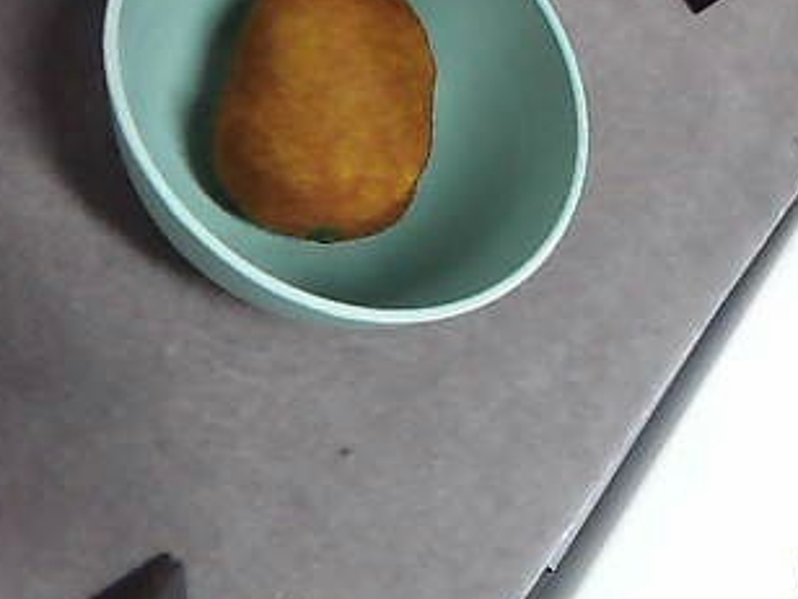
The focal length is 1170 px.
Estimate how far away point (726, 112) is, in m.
0.403
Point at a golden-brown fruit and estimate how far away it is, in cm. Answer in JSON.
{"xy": [327, 102], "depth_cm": 28.1}
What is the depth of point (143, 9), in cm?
27.8
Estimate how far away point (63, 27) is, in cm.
30.6
